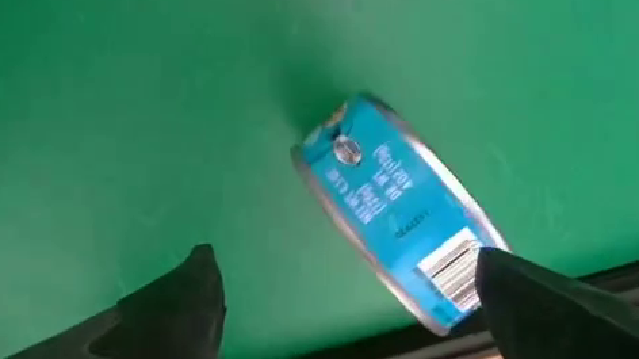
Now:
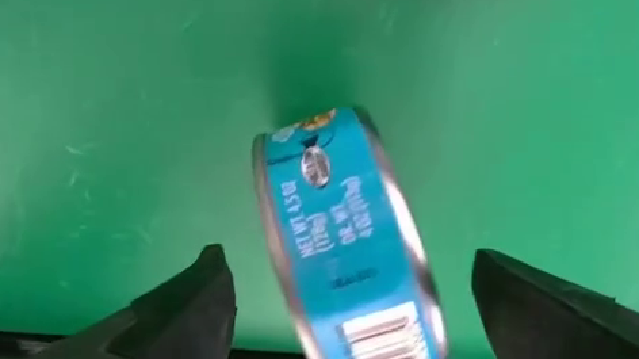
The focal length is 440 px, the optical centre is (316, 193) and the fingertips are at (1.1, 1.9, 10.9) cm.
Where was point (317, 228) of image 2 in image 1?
[367, 196]
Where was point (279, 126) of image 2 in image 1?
[305, 133]
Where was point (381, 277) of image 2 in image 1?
[432, 214]
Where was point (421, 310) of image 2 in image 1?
[477, 231]
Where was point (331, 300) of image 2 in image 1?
[400, 248]
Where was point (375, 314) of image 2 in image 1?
[441, 247]
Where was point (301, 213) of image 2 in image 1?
[350, 190]
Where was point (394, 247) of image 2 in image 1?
[434, 187]
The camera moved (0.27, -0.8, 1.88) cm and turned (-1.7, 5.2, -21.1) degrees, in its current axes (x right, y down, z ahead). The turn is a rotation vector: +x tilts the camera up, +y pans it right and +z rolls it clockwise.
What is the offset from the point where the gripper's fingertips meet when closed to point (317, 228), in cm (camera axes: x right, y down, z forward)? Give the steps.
In image 1: (367, 196)
Lens distortion: small
Without the rotation = (367, 196) rotated by (1.7, -5.2, 21.1) degrees = (326, 194)
Disparity in y = 194 - 228 = -34 px
Pixels from centre = 194 - 193 = 1 px
Depth = (focal length * move down - pixels from centre * move ahead) / disparity = (440 * (-0.8) - 1 * 1.88) / (-34) = (-352 - 1.88) / (-34) = -353.88 / (-34) = 10.4 cm
Right of the camera = (x - centre x) * depth / focal length = (317 - 316) * 10.4 / 440 = 0.0 cm
Down from the camera = (y - centre y) * depth / focal length = (228 - 193) * 10.4 / 440 = 0.8 cm
From the fingertips = (right, down, depth) - fingertips = (0.0, 0.8, 10.4) - (1.1, 1.9, 10.9) = (-1.1, -1.1, -0.5) cm
Between the fingers? maybe
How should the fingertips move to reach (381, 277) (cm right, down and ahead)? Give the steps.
In image 1: (432, 214)
Lens distortion: small
Without the rotation = (432, 214) rotated by (1.7, -5.2, 21.1) degrees = (378, 233)
Disparity in y = 233 - 277 = -44 px
Pixels from centre = 233 - 193 = 40 px
Depth = (focal length * move down - pixels from centre * move ahead) / disparity = (440 * (-0.8) - 40 * 1.88) / (-44) = (-352 - 75.2) / (-44) = -427.2 / (-44) = 9.7 cm
Right of the camera = (x - centre x) * depth / focal length = (381 - 316) * 9.7 / 440 = 1.4 cm
Down from the camera = (y - centre y) * depth / focal length = (277 - 193) * 9.7 / 440 = 1.9 cm
From the fingertips = (right, down, depth) - fingertips = (1.4, 1.9, 9.7) - (1.1, 1.9, 10.9) = (0.3, 0.0, -1.2) cm
Between the fingers? yes
